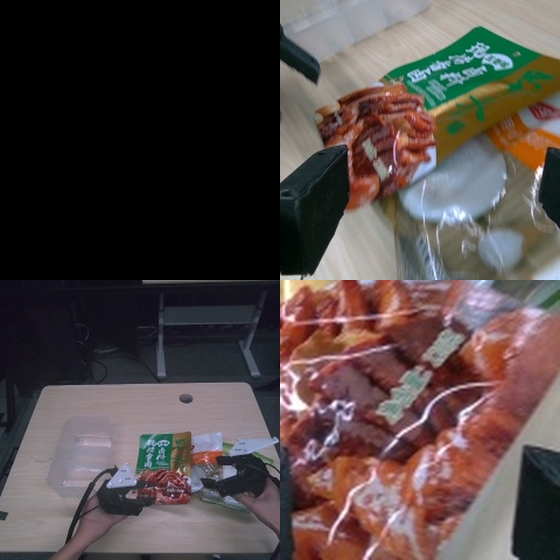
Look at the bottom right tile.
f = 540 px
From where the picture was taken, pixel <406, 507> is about 6.2 in away.
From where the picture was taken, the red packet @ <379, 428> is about 6.4 in away.
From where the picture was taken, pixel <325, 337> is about 7.0 in away.
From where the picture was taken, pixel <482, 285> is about 7.7 in away.
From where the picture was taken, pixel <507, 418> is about 6.8 in away.
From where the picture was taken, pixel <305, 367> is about 6.7 in away.
